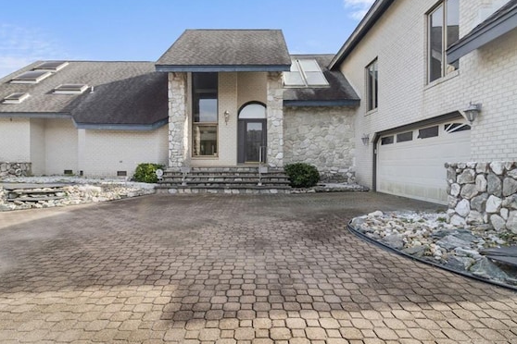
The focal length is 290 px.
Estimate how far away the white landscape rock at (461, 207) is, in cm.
495.7
